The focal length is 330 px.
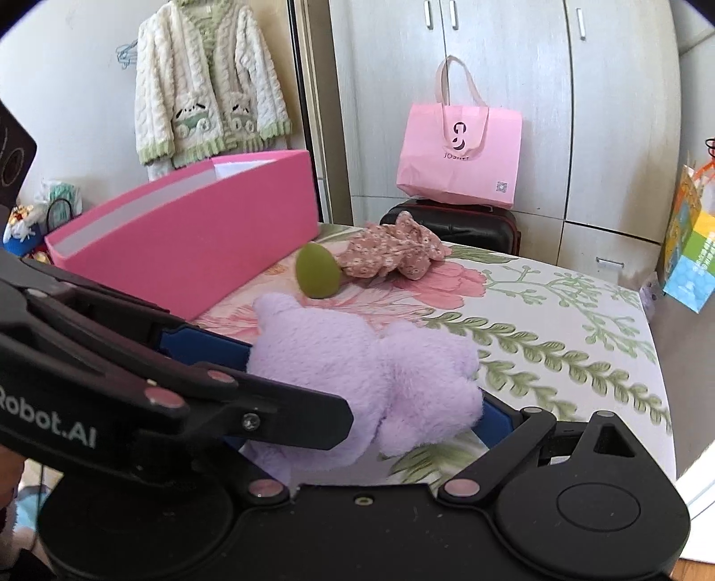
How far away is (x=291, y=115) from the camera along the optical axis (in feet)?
3.55

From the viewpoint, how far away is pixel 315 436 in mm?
92

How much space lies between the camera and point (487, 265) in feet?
1.05

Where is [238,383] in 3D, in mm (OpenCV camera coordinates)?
(-30, 16, 75)

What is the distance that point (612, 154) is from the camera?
0.63 metres

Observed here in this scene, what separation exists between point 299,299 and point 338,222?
1.11 m

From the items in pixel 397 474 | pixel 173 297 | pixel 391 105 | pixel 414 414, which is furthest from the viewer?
pixel 391 105

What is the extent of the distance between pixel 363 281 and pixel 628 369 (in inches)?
9.55

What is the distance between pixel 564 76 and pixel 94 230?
41.10 inches

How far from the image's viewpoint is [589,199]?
28.99 inches

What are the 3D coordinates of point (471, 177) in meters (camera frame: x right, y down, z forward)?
(0.269, -0.345, 0.741)

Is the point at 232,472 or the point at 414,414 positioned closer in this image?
the point at 232,472

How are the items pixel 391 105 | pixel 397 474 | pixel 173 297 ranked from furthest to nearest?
pixel 391 105 → pixel 173 297 → pixel 397 474

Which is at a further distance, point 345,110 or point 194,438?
point 345,110

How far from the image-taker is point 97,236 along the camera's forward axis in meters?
0.32

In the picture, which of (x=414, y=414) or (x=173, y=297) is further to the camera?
(x=173, y=297)

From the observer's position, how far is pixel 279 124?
1.01 m

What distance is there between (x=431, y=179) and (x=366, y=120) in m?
0.33

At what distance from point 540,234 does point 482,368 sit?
2.800 ft

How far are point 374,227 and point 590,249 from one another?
0.85 metres

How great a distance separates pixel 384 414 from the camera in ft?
0.39

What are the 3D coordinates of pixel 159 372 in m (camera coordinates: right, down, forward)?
(-0.044, 0.012, 0.062)

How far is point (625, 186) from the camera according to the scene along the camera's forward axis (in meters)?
0.66
